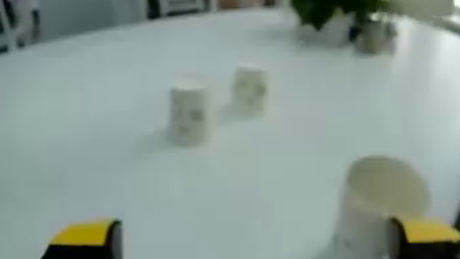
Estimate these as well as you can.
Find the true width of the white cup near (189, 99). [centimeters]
5.4 centimeters
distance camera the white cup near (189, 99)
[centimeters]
36.9 centimeters
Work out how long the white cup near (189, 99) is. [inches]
3.6 inches
